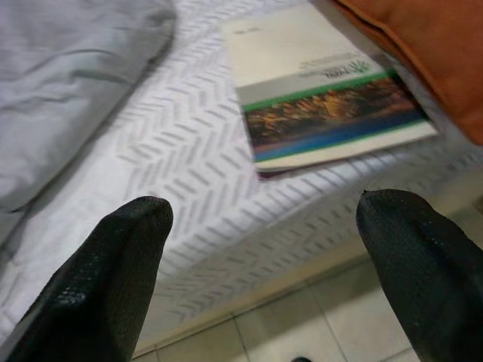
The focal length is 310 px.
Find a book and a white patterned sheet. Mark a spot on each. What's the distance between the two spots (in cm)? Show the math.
Book: pixel (322, 97), depth ≈ 37.0 cm
White patterned sheet: pixel (175, 145), depth ≈ 37.1 cm
Gap across the image ≈ 18.8 cm
Depth gap = 37.1 − 37.0 = 0.1 cm
Distance = √(gap across the image² + depth gap²) = √(18.8² + 0.1²) = 18.8 cm
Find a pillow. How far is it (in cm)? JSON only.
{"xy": [435, 37], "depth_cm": 29.0}
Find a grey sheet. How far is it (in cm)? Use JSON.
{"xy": [74, 56], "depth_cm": 38.1}
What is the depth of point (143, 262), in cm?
7.7
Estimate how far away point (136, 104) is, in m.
0.418
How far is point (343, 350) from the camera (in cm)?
63.7
